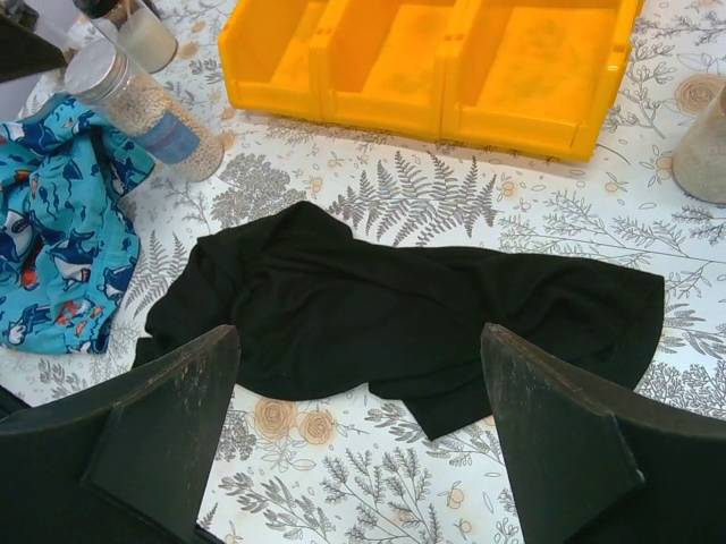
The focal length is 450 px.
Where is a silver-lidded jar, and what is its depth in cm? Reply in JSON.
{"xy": [104, 79], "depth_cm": 36.3}
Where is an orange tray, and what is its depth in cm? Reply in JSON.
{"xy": [523, 74], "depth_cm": 40.2}
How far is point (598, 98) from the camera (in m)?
0.31
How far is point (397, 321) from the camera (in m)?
0.35
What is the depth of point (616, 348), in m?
0.30
